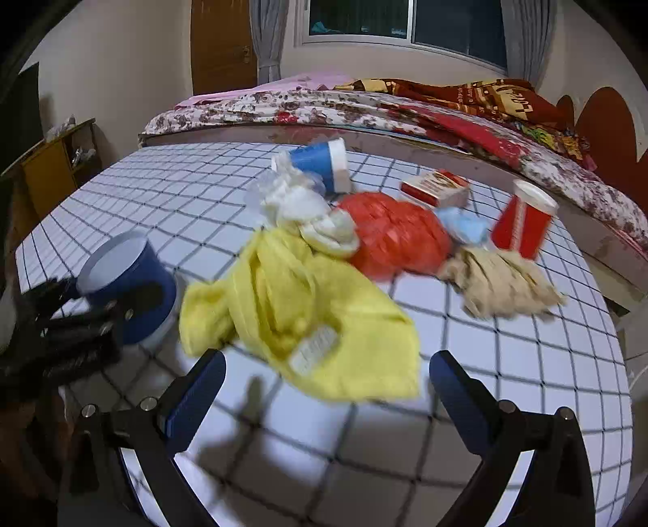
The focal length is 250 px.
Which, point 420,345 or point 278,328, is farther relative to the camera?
point 420,345

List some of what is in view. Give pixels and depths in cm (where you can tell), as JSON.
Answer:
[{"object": "brown door", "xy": [220, 44]}, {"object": "red bag", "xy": [397, 235], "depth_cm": 18.2}, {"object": "yellow cloth", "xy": [299, 307], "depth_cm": 12.8}, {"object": "brown paper wad", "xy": [498, 283], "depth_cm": 14.9}, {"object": "upright red cup", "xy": [522, 221], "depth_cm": 17.2}, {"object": "tipped blue cup", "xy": [319, 161], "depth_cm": 24.6}]

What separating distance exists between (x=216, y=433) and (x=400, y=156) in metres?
0.519

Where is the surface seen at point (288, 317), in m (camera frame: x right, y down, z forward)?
(-0.020, 0.019, 0.127)

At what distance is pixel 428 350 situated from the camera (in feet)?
0.493

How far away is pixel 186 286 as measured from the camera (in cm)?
18.6

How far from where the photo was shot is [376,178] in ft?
1.103

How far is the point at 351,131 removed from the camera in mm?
447

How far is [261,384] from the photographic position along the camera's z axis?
134 mm

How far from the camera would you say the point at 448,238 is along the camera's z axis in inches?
7.41

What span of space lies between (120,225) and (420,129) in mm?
551

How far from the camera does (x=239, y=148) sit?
44.2 centimetres

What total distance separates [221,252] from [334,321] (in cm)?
13.1

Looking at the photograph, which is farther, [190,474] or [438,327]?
[438,327]

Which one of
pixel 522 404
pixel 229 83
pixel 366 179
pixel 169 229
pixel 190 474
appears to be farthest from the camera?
pixel 229 83

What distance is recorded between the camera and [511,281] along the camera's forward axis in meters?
0.149

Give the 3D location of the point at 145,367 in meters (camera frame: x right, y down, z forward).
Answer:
(-0.126, 0.061, 0.132)

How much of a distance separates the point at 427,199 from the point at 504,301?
131 millimetres
